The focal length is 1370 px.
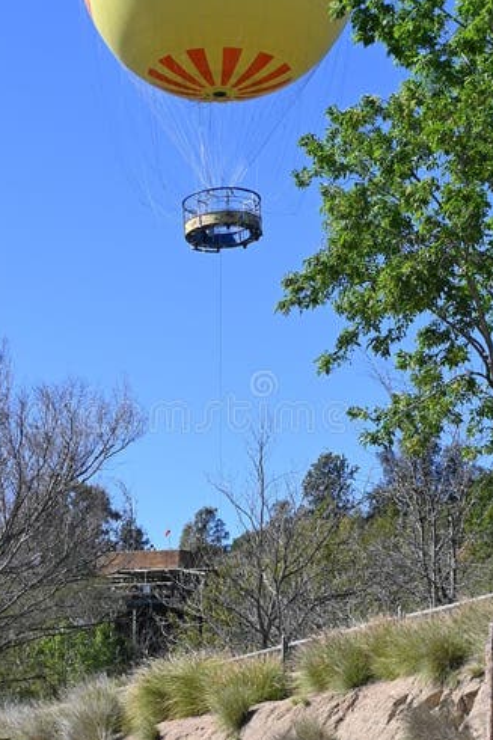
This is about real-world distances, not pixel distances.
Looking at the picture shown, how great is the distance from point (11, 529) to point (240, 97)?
35.8 ft

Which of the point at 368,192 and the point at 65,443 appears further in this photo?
the point at 65,443

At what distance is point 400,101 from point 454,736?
9895mm

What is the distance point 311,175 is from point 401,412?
4.25 m

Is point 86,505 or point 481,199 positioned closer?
point 481,199

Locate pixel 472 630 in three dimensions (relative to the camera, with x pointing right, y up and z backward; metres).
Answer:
(3.09, -3.57, -18.83)

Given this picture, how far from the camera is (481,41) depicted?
2052 centimetres

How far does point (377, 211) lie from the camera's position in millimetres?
21863

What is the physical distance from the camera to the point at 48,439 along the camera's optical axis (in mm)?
28848

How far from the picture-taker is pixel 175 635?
40189 mm

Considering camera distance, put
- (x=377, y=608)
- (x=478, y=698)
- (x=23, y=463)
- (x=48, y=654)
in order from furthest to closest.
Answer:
(x=48, y=654) → (x=377, y=608) → (x=23, y=463) → (x=478, y=698)

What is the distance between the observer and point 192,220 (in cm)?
2314

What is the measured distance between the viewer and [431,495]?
1409 inches

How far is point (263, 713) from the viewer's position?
71.5 ft

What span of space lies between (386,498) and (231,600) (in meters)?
6.16

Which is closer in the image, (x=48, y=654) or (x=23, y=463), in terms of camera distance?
(x=23, y=463)

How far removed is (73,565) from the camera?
29.7m

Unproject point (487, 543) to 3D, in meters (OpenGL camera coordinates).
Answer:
(7.20, -5.18, -41.14)

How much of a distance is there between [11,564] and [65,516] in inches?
74.0

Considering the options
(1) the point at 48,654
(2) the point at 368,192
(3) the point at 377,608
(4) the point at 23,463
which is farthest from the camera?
(1) the point at 48,654

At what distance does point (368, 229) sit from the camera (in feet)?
71.9

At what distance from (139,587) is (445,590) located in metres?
17.9

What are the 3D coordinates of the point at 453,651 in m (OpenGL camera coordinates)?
(2.83, -3.88, -18.87)
